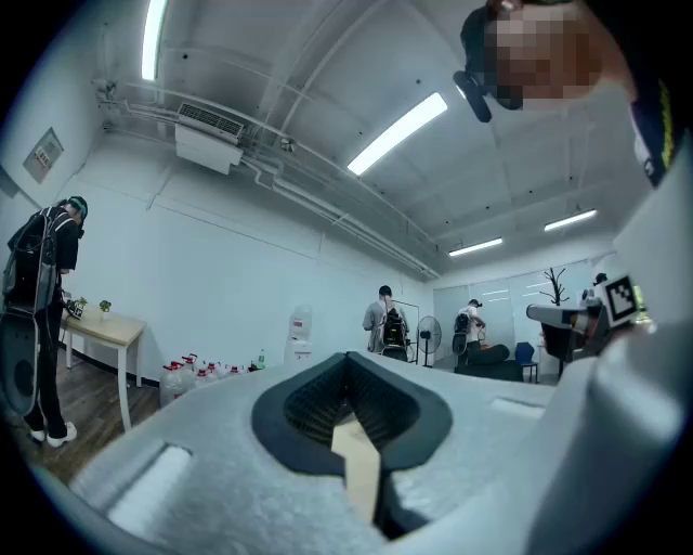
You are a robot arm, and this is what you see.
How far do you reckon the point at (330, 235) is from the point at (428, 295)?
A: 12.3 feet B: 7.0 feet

A

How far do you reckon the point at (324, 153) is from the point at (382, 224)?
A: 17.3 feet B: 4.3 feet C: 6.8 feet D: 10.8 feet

C

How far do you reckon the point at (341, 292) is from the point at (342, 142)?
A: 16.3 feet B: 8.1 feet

B

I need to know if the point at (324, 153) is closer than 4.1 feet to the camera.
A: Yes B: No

B

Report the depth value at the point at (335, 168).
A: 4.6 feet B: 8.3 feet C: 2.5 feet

B

